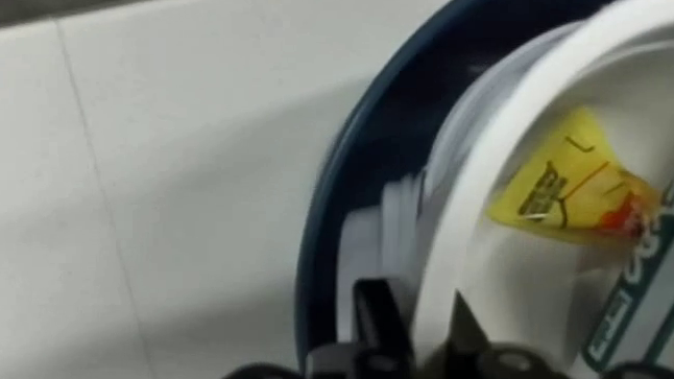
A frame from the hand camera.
3D distance between point x=30, y=361 and the yellow packet at x=568, y=188 = 16.1 cm
pixel of the blue bowl = x=391, y=131
point x=520, y=331 distance to camera = 22.2 cm
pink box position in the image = not in this picture
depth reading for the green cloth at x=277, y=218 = not in frame
